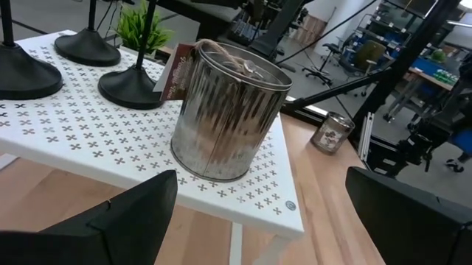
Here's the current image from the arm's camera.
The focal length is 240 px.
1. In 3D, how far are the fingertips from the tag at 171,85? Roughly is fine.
12 cm
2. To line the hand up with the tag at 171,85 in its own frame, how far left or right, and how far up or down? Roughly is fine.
6 cm to the left; 3 cm up
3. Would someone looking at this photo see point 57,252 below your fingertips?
yes
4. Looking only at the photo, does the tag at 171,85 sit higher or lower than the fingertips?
higher
